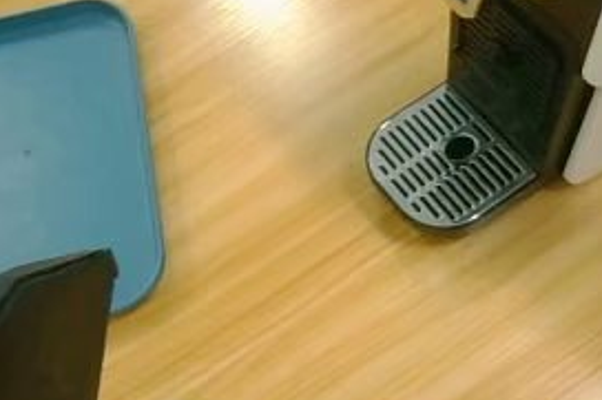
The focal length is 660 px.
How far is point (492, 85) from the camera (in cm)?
35.5
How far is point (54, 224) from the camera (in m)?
0.41
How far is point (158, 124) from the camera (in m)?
0.43
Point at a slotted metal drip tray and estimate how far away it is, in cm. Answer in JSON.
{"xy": [441, 162], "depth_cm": 37.8}
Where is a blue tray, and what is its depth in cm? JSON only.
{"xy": [18, 155], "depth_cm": 42.6}
